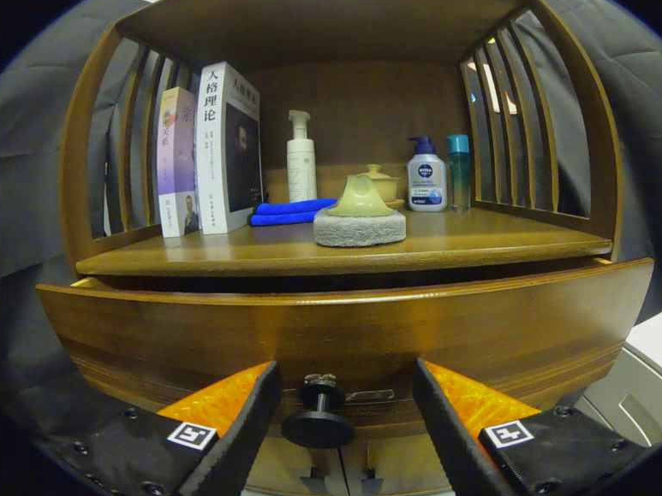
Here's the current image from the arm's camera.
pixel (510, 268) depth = 0.171m.
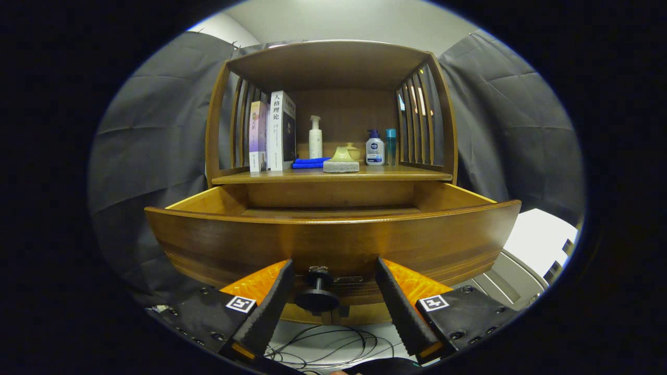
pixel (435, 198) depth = 0.345m.
